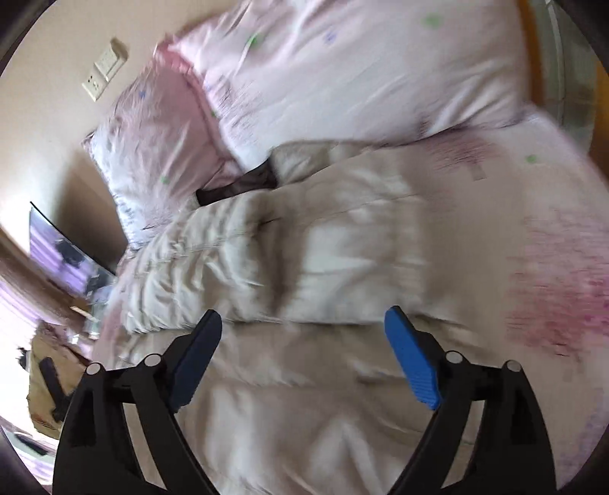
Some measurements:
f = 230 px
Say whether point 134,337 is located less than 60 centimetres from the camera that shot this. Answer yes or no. Yes
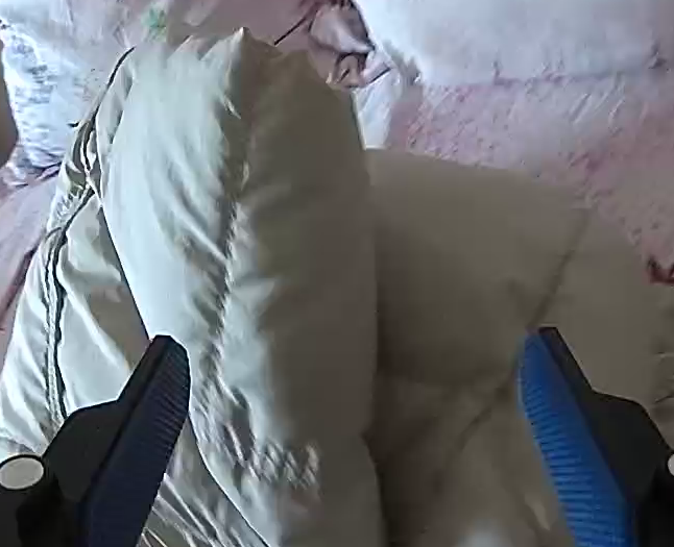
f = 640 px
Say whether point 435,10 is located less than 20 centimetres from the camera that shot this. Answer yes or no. No
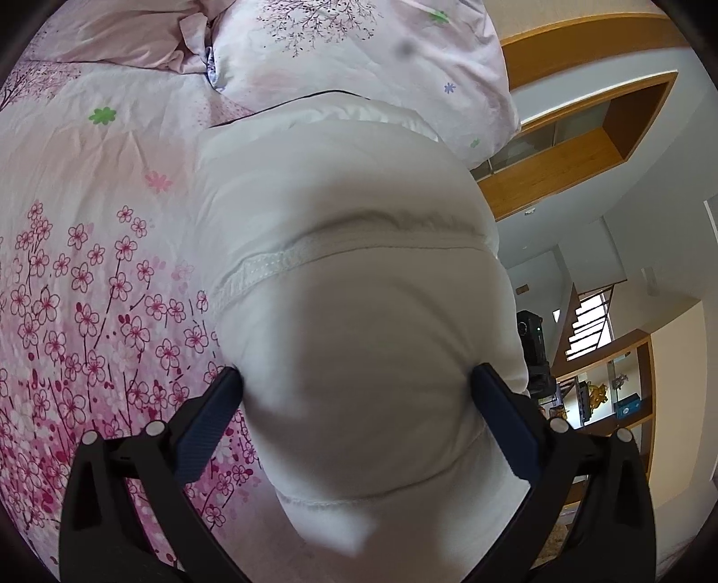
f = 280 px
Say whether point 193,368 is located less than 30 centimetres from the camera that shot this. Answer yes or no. Yes
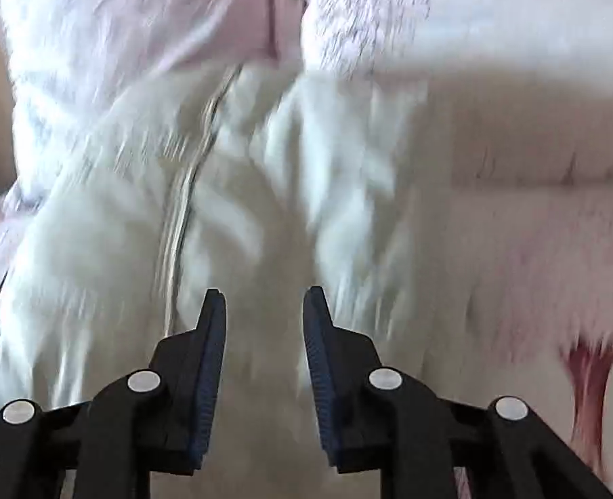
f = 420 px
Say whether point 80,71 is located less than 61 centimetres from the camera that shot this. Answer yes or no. Yes
